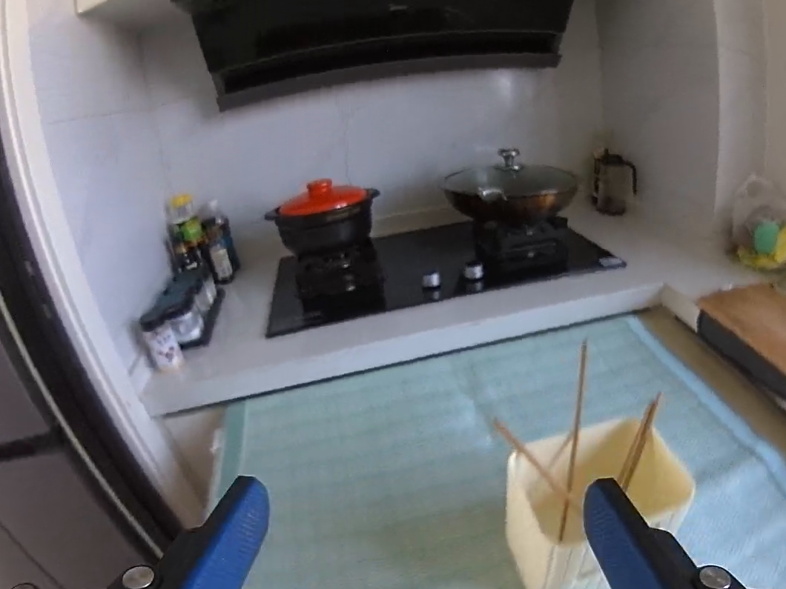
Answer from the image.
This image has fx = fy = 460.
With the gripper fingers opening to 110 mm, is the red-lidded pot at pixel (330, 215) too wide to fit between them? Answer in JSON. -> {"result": true}
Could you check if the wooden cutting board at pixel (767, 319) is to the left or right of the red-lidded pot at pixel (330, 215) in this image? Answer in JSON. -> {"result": "right"}
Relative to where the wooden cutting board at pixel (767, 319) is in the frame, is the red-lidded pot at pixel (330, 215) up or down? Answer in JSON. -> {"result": "up"}
